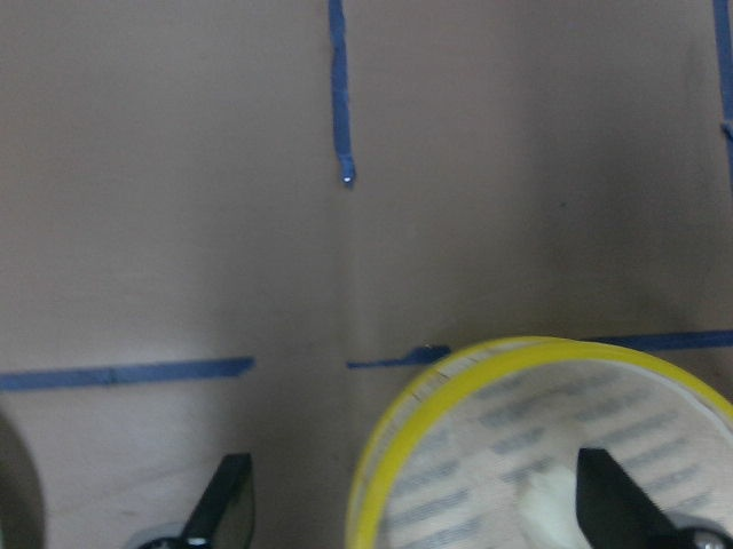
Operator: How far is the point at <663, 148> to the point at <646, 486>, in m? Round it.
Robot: ~0.21 meters
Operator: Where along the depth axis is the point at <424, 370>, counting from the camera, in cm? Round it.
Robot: ~32 centimeters
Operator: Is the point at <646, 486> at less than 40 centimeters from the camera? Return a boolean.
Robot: true
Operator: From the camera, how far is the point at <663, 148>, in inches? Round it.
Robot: ~13 inches
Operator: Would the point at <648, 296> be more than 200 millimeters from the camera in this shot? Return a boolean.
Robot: true
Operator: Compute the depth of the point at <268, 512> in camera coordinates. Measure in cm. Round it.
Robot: ~31 centimeters
